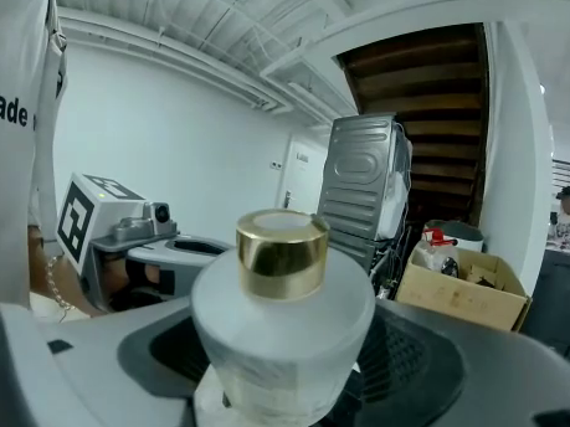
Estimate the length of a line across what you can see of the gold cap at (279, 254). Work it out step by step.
True size ≈ 2.7 cm
Opposite edges: (239, 254), (325, 254)
Size in the image = 325 - 239 = 86 px
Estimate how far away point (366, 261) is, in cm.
110.8
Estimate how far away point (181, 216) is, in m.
2.101
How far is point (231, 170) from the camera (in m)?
2.447
